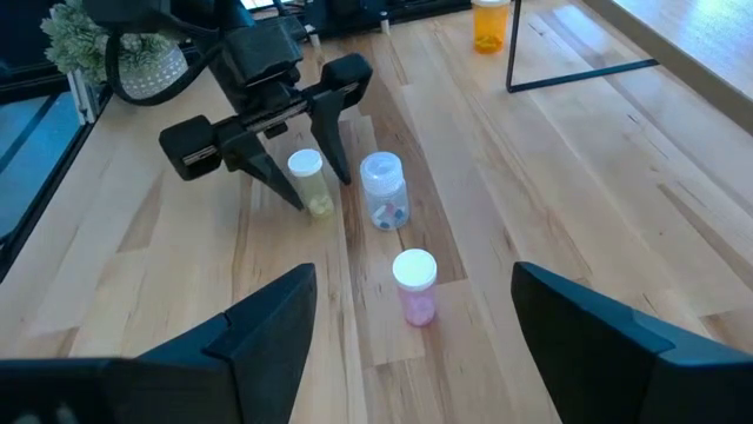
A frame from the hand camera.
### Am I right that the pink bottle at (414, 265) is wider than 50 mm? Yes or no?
no

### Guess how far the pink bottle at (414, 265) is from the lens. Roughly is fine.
229 mm

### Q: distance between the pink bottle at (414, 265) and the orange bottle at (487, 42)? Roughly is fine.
381 mm

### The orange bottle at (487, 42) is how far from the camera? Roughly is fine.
489 mm

